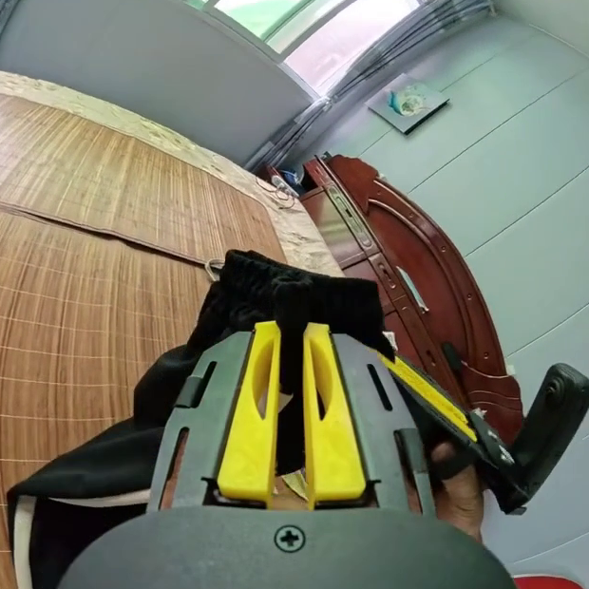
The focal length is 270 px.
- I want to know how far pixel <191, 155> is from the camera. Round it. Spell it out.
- Four feet.
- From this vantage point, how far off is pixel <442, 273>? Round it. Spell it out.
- Five feet.
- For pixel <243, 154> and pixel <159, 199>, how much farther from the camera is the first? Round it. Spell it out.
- Five feet.
